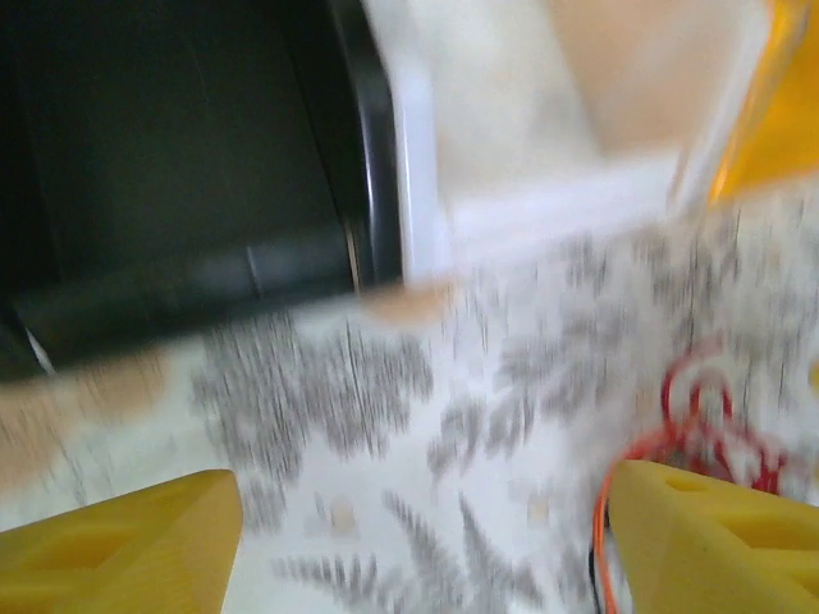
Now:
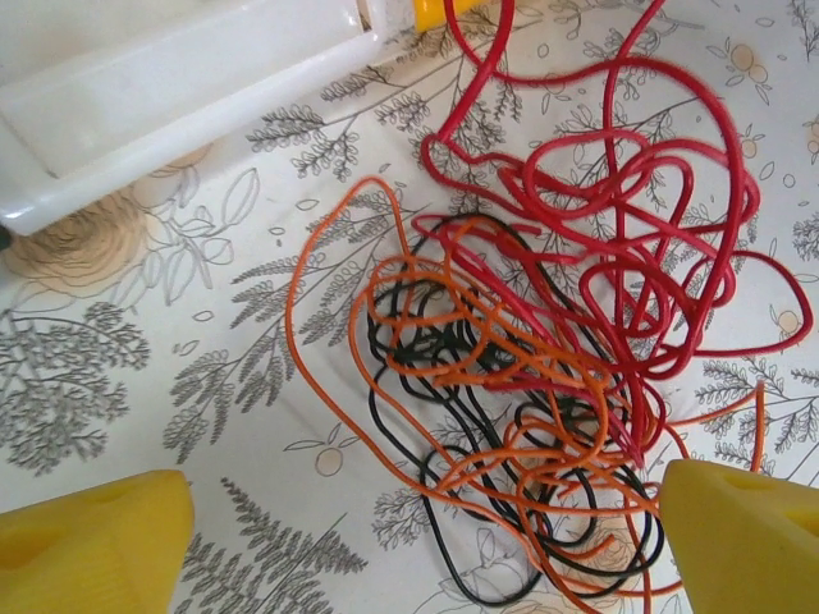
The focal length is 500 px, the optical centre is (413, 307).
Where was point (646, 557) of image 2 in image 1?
out of view
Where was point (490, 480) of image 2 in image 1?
hidden
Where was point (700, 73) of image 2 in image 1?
out of view
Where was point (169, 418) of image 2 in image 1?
[435, 442]
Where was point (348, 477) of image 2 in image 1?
[549, 530]
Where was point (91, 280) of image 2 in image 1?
[407, 321]
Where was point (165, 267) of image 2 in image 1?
[459, 327]
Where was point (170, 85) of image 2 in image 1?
[540, 215]
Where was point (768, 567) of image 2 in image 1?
on the gripper
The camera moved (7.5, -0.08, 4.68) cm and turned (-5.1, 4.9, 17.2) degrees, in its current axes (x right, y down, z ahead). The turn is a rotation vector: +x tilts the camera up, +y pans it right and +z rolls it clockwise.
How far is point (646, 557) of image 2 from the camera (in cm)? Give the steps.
Match in image 1: out of view, so can't triangulate
Estimated depth ~ 16.8 cm
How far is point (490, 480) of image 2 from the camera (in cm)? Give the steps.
Match in image 1: hidden, so can't triangulate
Estimated depth ~ 15.9 cm
